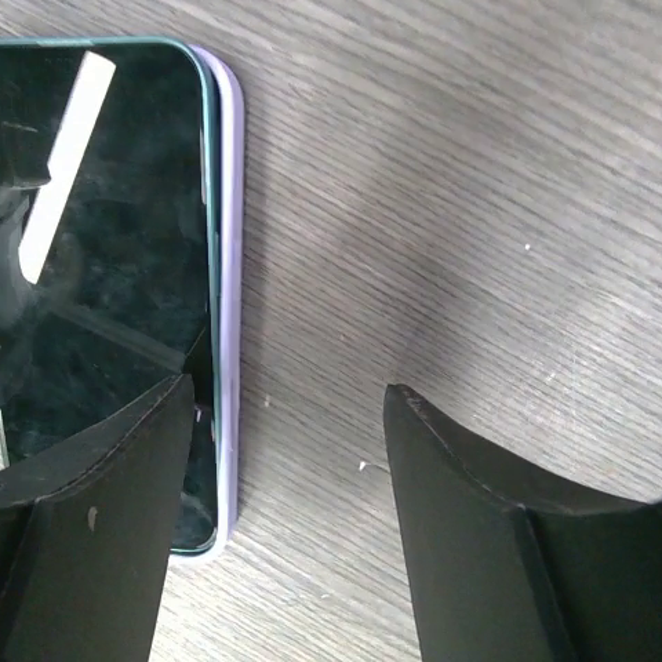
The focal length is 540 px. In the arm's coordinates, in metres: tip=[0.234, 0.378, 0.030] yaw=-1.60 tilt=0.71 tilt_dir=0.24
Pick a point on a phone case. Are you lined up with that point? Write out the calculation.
Phone case: pixel (228, 276)
Going straight down, the gripper lands at: (295, 382)
Offset right in the image ≈ -0.017 m
Offset up in the image ≈ 0.033 m
Image right, in the arm's axes = (cos(yaw), sin(yaw)) = (cos(-1.60), sin(-1.60)) = (-0.029, -1.000)
Image up, in the arm's axes = (-sin(yaw), cos(yaw)) = (1.000, -0.029)
Move = offset right · image right + offset up · image up = -0.017 · (-0.029, -1.000) + 0.033 · (1.000, -0.029) = (0.033, 0.016) m
Goal = tip + move = (0.234, 0.378) + (0.033, 0.016) = (0.267, 0.394) m
Distance to move = √(0.033² + 0.016²) = 0.037 m
Lined up (within 0.02 m)? 0.037 ≥ 0.02, so no
